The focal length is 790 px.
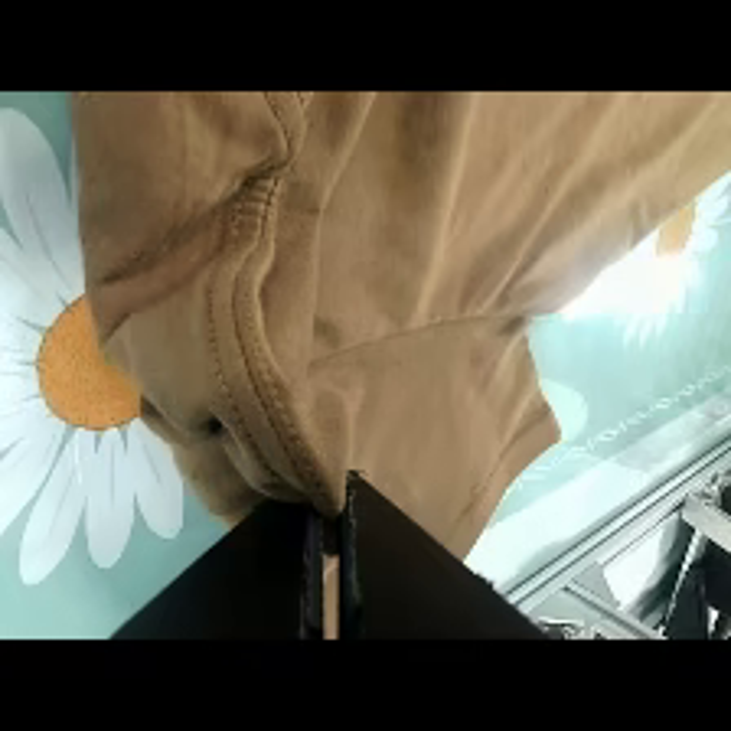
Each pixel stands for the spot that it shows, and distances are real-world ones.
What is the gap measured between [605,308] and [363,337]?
0.163 m

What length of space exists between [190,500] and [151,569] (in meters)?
0.023

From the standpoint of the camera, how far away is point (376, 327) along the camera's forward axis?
0.831ft

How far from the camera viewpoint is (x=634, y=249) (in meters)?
0.360

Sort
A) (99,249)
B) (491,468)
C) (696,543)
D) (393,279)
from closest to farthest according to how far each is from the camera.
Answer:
(99,249), (393,279), (491,468), (696,543)

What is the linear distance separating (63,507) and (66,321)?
0.164 feet

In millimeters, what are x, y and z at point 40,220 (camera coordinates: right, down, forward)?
(-64, -34, 168)

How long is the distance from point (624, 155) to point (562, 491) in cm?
17.5

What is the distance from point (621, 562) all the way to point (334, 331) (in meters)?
0.351

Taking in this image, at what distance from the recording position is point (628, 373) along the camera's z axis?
410 mm

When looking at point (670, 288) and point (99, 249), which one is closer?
point (99, 249)

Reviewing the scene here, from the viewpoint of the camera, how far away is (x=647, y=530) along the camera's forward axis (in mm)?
509

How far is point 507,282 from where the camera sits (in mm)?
289

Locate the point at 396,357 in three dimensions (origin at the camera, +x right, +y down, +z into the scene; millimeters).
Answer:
(19, -7, 267)

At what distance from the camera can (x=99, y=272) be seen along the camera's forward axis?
176 millimetres

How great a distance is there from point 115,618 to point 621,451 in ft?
1.034

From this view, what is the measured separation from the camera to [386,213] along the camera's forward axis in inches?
9.38

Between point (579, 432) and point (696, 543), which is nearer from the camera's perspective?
point (579, 432)

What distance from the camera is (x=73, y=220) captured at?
0.174 metres

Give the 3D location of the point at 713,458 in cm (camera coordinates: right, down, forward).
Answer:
(26.7, 5.8, 56.3)

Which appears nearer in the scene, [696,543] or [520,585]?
[520,585]

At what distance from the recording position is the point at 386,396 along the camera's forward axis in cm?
27.0

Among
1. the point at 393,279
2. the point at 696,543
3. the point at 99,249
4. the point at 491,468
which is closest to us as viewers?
the point at 99,249
